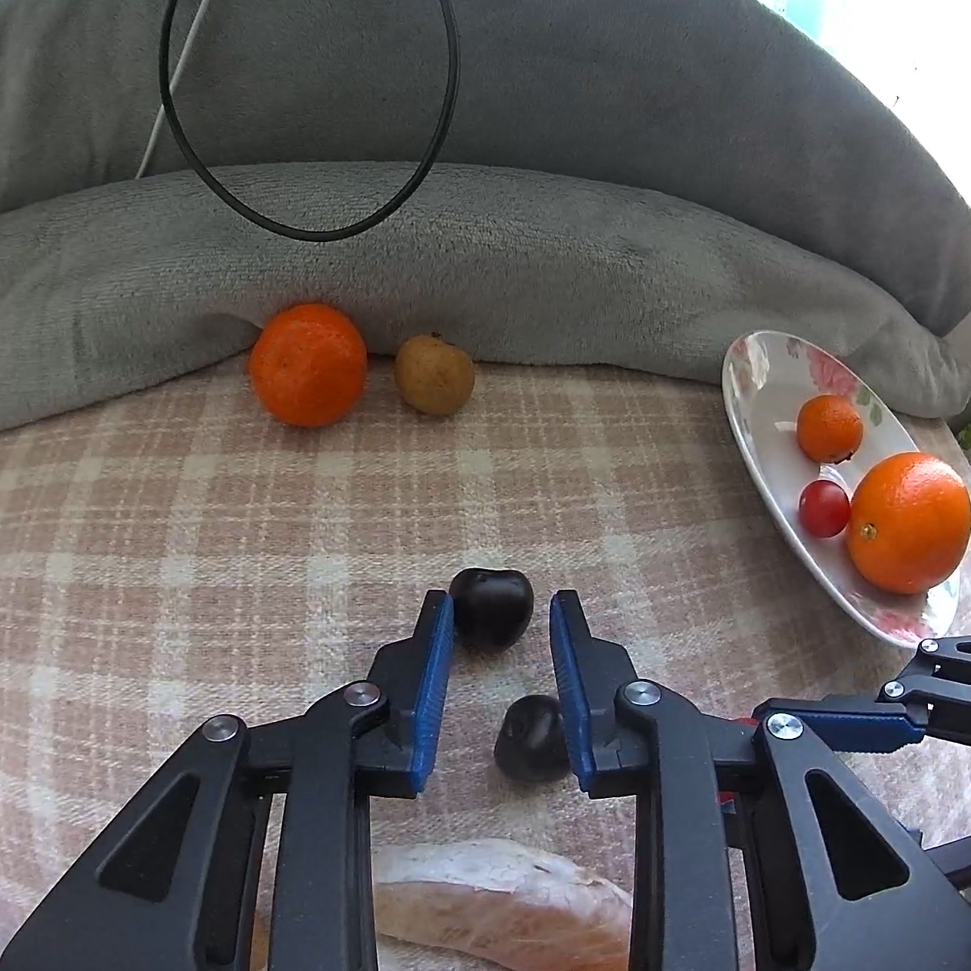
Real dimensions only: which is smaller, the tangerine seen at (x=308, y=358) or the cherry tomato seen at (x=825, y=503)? The cherry tomato.
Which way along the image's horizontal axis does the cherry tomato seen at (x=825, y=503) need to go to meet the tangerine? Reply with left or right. Left.
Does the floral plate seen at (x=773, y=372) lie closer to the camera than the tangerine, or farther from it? Farther.
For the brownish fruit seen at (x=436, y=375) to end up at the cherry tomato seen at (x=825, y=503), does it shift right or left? Right.
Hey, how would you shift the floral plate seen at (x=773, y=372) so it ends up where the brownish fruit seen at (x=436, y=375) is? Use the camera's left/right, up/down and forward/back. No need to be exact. Left 0.16 m, down 0.02 m, back 0.06 m.
